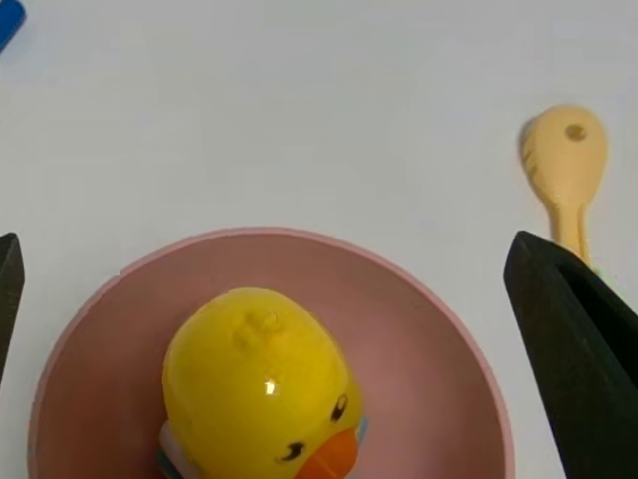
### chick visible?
yep

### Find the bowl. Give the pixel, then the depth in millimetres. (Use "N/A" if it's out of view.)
(442,421), 269 mm

